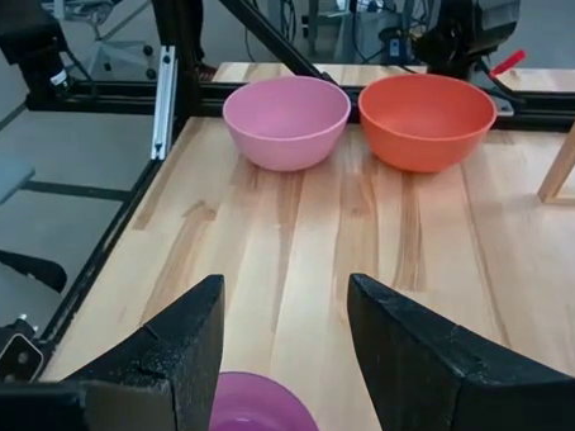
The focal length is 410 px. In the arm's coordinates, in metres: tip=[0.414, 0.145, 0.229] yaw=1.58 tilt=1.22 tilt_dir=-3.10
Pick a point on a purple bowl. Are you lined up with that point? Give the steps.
Purple bowl: at (252, 418)
Where the gripper would land if it went straight down: below the picture
Offset right in the picture ≈ -0.032 m
Offset up in the picture ≈ 0.067 m
Picture right, in the arm's axes = (cos(yaw), sin(yaw)) = (cos(1.58), sin(1.58)) = (-0.009, 1.000)
Picture up, in the arm's axes = (-sin(yaw), cos(yaw)) = (-1.000, -0.009)
Move = offset right · picture right + offset up · picture up = -0.032 · (-0.009, 1.000) + 0.067 · (-1.000, -0.009) = (-0.067, -0.033) m
Goal = tip + move = (0.414, 0.145) + (-0.067, -0.033) = (0.347, 0.112) m
Distance to move = √((-0.067)² + (-0.033)²) = 0.075 m
Lined up (within 0.02 m)? 0.075 ≥ 0.02, so no
